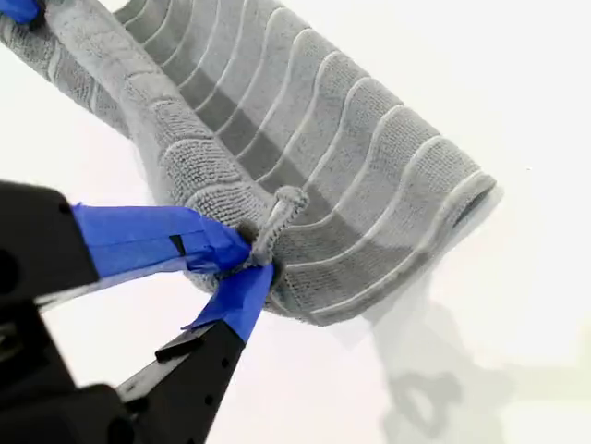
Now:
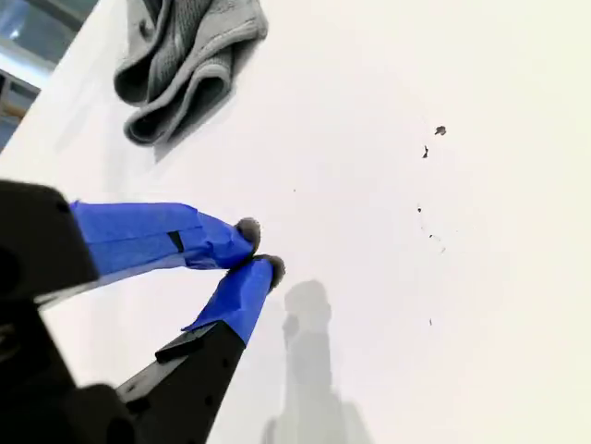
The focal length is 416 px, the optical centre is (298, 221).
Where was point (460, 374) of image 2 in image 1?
out of view
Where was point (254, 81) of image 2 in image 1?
[399, 47]
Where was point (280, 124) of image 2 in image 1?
[468, 97]
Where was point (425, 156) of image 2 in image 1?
out of view
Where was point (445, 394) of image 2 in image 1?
out of view
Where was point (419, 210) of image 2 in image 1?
out of view
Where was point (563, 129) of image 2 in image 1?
out of view
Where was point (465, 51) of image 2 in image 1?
out of view
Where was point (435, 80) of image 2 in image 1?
out of view
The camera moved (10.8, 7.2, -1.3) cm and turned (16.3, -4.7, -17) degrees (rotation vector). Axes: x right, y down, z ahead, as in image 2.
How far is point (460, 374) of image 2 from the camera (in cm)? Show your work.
Same point in image 1: out of view, so can't triangulate
Depth by eye ≈ 11.1 cm
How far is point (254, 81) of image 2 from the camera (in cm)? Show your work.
Same point in image 1: (399, 47)
Lens distortion: small
With the camera's turn undone = (399, 47) rotated by (-16.3, 4.7, 17) degrees = (456, 210)
Shift in x = 456 - 254 = 202 px
Pixels from centre = 456 - 298 = 158 px
Depth = (focal length × move right - pixels from centre × move ahead) / shift = (416 × 10.8 - 158 × (-1.3)) / 202 = (4492.8 - (-205.4)) / 202 = 4698.2 / 202 = 23.3 cm
